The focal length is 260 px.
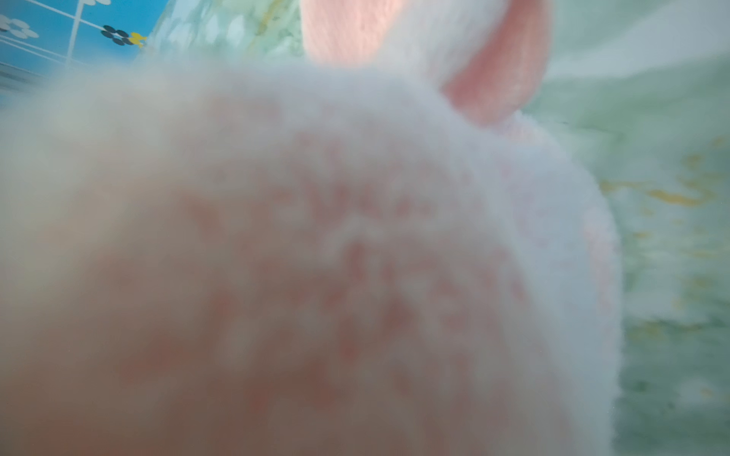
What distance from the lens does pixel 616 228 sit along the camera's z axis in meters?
0.082

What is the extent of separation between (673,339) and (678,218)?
0.034 m

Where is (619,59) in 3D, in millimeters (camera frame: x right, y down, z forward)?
(83, -52, 87)

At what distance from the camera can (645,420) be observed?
0.249ft

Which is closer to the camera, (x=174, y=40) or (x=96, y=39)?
(x=174, y=40)

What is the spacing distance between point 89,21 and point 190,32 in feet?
0.886

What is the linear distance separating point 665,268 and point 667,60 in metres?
0.061

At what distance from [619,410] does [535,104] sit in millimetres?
100

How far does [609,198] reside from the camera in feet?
0.277

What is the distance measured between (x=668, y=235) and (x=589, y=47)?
6.5 centimetres

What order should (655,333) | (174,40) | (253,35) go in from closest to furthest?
(655,333), (253,35), (174,40)

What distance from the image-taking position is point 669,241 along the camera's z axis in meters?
0.077

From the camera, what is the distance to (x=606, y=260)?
3.10 inches

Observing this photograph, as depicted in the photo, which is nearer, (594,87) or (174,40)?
(594,87)

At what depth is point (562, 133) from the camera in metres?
0.094

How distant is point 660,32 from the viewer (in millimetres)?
81

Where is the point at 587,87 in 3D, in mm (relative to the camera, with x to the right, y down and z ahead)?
(75, -45, 91)

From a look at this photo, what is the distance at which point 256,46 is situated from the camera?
0.218 meters

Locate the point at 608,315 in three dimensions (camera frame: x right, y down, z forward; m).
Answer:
(0.068, 0.025, 0.075)

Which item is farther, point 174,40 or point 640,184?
point 174,40

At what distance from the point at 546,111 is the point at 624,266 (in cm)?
5.7

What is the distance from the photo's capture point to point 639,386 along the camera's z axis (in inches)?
3.05

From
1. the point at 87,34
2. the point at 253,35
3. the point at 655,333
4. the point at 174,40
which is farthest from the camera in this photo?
the point at 87,34
